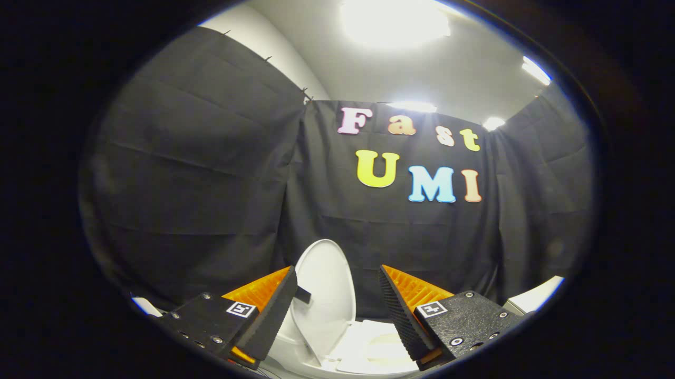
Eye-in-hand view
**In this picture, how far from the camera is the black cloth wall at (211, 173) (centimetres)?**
About 59.5 centimetres.

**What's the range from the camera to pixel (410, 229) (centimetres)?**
112.2 centimetres, roughly.

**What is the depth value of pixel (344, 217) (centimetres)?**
115.2 centimetres or so.

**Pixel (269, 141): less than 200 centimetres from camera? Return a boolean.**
true

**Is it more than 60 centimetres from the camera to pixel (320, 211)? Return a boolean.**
true

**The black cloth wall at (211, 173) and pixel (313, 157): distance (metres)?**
0.726 metres

